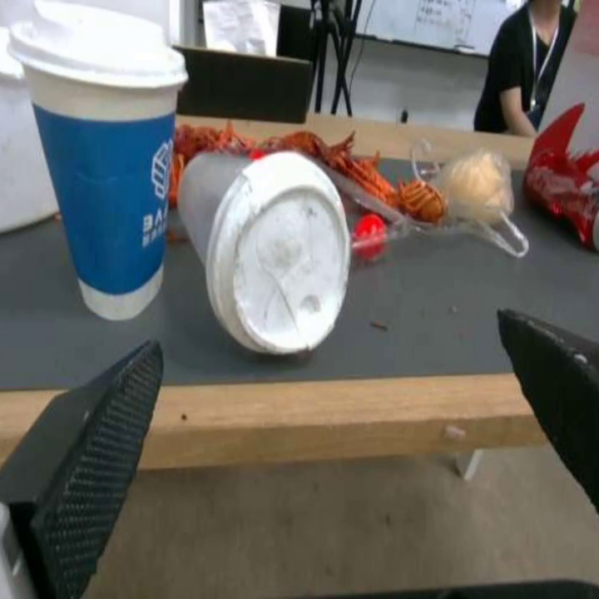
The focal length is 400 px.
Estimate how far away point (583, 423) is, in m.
0.084
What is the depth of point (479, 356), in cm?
26.0
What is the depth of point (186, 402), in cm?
20.8
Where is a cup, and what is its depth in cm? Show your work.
Location: (265, 223)
Edge pixels: (205, 268), (345, 222)
Span in pixels = √((345 - 205)² + (268 - 222)²) = 147 px
Physical span ≈ 7.6 cm
Distance = focal length × physical span / span in pixels = 400 × 7.6 / 147 = 20.7 cm
